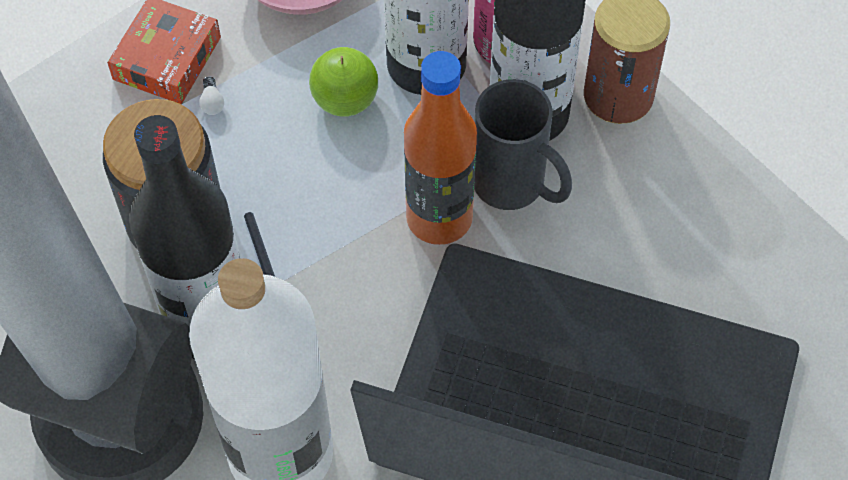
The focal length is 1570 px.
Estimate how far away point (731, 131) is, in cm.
234.9
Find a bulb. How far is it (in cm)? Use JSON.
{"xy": [211, 97], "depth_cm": 144.3}
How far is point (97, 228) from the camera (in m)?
1.40
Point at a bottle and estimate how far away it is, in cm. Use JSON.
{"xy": [178, 223], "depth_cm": 115.8}
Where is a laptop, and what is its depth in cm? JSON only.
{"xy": [574, 384], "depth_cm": 131.5}
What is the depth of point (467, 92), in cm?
147.2
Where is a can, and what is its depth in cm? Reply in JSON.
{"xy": [625, 58], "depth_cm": 136.0}
